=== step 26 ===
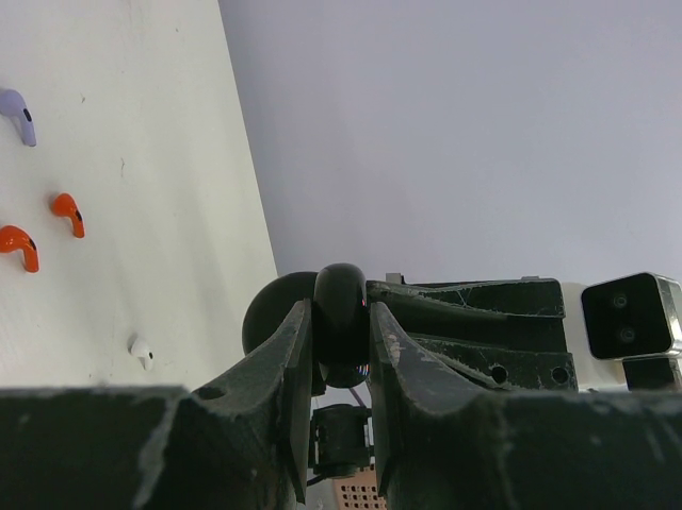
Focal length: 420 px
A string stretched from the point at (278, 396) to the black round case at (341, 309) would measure 71 mm.
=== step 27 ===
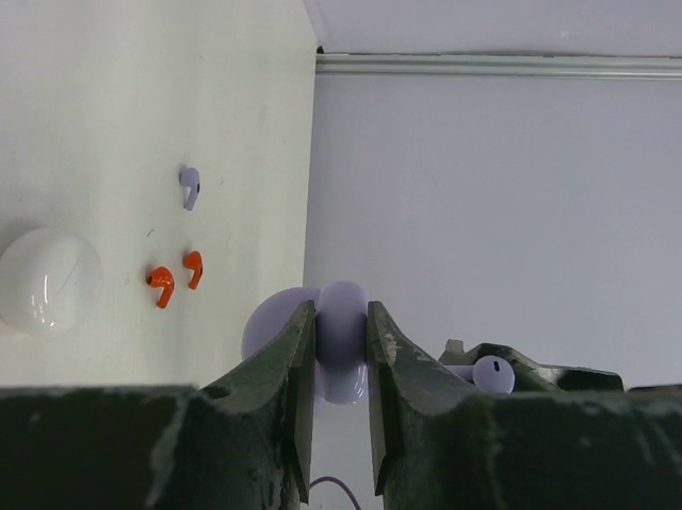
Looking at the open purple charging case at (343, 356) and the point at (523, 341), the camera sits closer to the open purple charging case at (343, 356).
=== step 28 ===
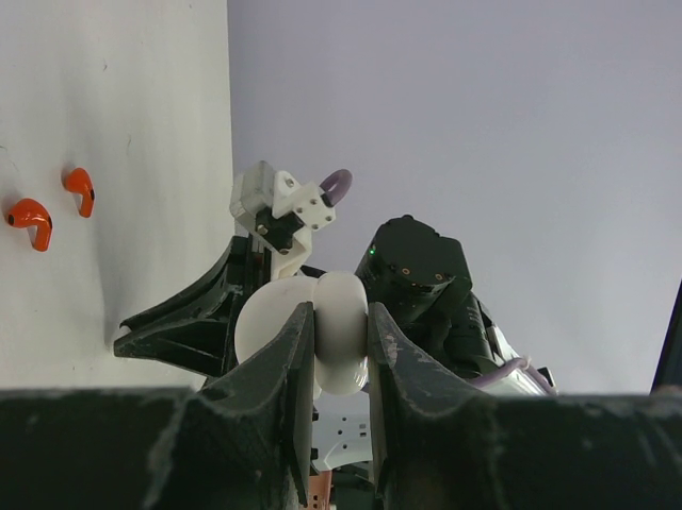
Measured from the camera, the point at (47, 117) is 228 mm away.
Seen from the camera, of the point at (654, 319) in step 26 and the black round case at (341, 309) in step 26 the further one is the point at (654, 319) in step 26.
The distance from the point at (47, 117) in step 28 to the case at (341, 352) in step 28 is 216 mm.
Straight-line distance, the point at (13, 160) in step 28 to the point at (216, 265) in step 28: 129 mm.
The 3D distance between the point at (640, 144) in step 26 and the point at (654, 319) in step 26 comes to 645 mm.
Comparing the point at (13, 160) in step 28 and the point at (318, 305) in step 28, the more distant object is the point at (13, 160) in step 28.
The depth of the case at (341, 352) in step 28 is 142 mm.
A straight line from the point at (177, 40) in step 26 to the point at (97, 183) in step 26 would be 257 mm long.
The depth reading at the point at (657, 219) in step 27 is 765 mm.
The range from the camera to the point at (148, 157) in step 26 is 393 mm.
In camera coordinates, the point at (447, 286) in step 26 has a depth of 197 mm.
